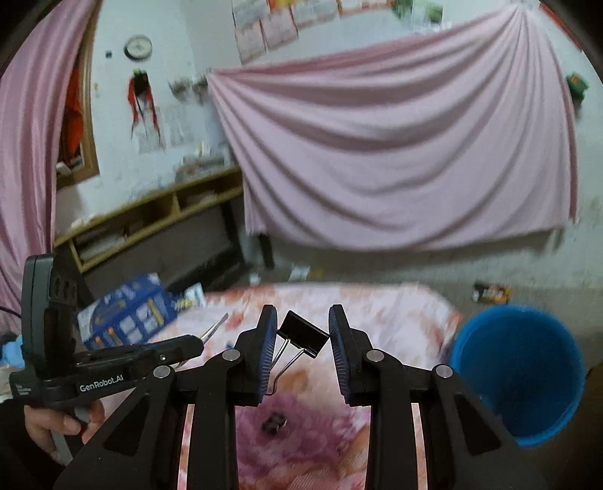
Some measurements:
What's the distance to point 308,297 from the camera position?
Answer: 0.39 metres or so.
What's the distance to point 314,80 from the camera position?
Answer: 0.85 metres or so.
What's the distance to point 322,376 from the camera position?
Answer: 0.24 metres or so.
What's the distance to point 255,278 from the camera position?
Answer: 1.47 metres or so.
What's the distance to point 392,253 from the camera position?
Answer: 1.14 metres or so.
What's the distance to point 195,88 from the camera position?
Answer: 1.19 metres or so.
